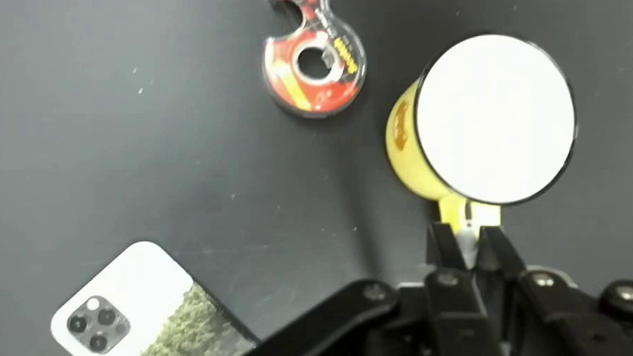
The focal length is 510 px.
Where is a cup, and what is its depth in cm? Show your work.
Position in the image: (481, 126)
Endpoints: (425, 68), (546, 189)
Span in the image = √((546 - 425)² + (189 - 68)²) = 171 px
True span ≈ 9.3 cm
Distance from the camera = focal length · true span / span in the image = 510 · 9.3 / 171 = 27.7 cm
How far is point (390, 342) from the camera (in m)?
0.119
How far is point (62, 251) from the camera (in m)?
0.304
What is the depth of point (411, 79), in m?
0.359
